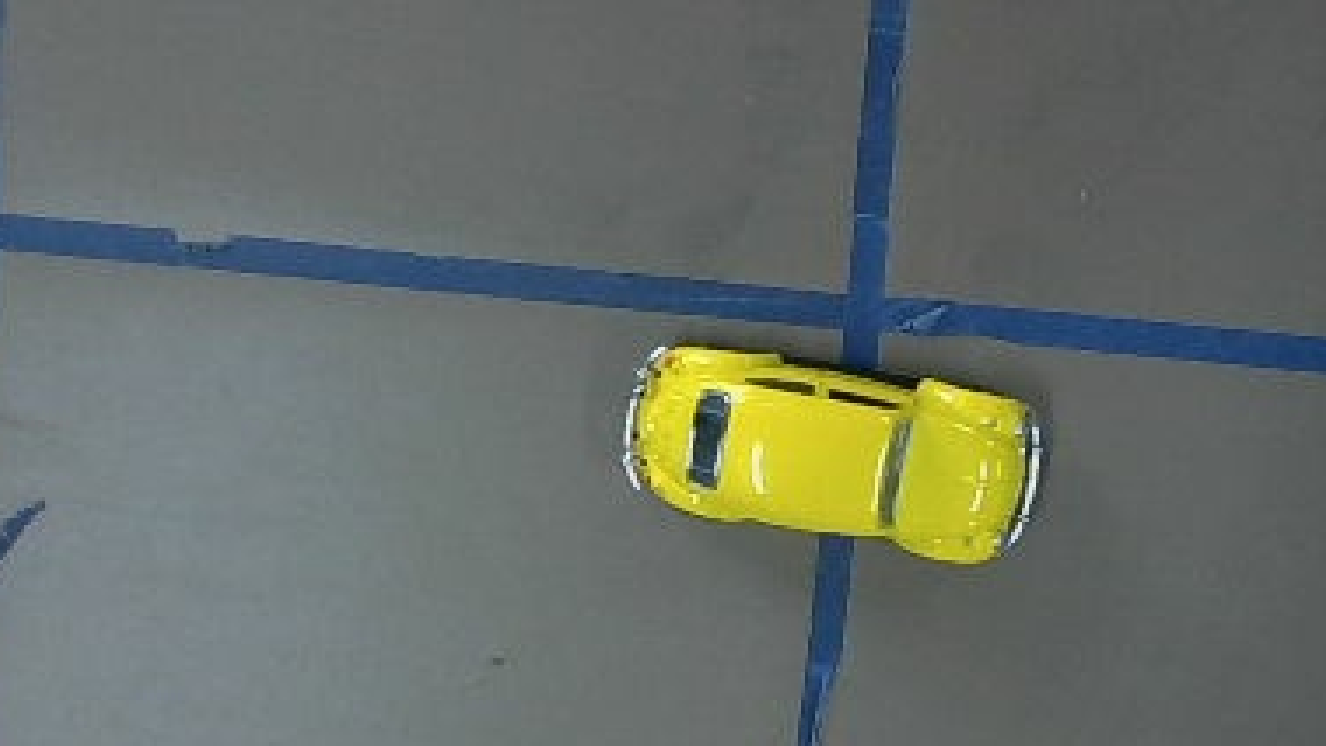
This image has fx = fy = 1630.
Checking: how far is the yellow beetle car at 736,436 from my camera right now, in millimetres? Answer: Close to 430 millimetres.
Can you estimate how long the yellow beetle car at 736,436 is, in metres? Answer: Roughly 0.114 metres at its longest.
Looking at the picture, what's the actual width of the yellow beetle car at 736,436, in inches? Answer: Approximately 1.7 inches.
